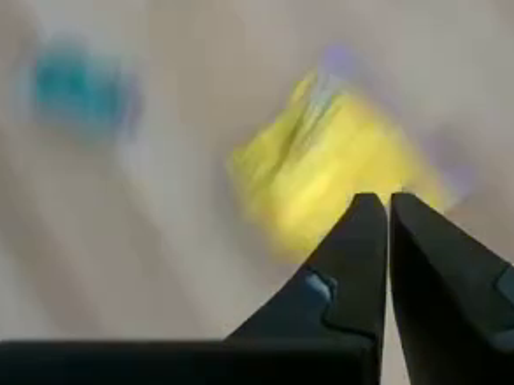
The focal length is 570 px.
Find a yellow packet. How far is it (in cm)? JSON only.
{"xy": [332, 150], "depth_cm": 23.7}
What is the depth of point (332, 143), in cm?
23.7
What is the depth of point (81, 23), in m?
0.264
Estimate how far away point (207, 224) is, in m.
0.248
